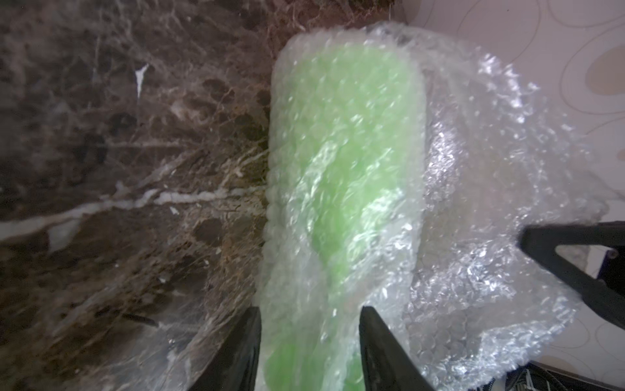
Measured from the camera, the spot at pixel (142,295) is 107 millimetres away.
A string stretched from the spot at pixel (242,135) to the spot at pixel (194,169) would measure 38 millimetres.
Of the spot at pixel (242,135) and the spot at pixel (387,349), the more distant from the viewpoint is the spot at pixel (242,135).
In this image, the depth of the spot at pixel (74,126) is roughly 98 millimetres.
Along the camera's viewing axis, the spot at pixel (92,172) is 100 millimetres out.
